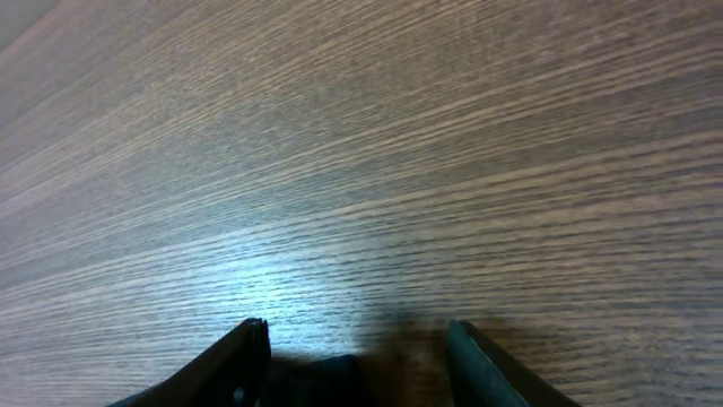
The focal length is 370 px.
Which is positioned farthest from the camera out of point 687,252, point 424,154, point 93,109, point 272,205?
point 93,109

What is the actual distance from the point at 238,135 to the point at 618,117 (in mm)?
135

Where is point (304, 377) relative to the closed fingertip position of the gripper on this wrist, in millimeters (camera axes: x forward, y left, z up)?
(21, 17, -21)

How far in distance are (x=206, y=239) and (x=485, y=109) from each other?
11.9 cm

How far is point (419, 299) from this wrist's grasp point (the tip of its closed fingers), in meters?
0.02

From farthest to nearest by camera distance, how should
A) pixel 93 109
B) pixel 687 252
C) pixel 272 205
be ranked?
pixel 93 109 > pixel 272 205 > pixel 687 252

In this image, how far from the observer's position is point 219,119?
0.17 m

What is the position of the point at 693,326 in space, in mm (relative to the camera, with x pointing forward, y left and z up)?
(79, -73, -27)

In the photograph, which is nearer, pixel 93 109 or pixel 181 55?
pixel 181 55

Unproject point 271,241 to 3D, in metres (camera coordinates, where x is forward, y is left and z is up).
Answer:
(0.137, 0.032, -0.015)

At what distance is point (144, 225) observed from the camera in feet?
0.57

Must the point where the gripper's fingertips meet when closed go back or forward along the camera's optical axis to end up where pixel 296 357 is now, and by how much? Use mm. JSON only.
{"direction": "forward", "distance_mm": 27}

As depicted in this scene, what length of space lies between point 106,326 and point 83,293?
1.14 inches

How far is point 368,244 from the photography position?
0.12 metres

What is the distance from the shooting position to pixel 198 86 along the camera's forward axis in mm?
180

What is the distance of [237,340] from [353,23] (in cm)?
12.1

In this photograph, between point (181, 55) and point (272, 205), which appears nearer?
point (272, 205)

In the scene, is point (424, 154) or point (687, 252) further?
point (424, 154)

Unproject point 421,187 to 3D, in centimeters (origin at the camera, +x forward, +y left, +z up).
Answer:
(11.5, -2.0, 0.5)

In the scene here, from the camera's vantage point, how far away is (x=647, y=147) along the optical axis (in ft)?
0.29

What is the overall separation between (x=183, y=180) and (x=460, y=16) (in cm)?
13.4

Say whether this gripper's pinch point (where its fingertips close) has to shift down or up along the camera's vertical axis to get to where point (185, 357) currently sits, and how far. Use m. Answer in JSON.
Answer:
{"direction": "down", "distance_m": 0.027}

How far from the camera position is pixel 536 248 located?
9.6cm

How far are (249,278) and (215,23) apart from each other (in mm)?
133

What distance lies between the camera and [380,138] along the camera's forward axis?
0.12m

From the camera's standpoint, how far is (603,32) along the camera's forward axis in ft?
0.33

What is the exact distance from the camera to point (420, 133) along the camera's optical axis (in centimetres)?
11.9
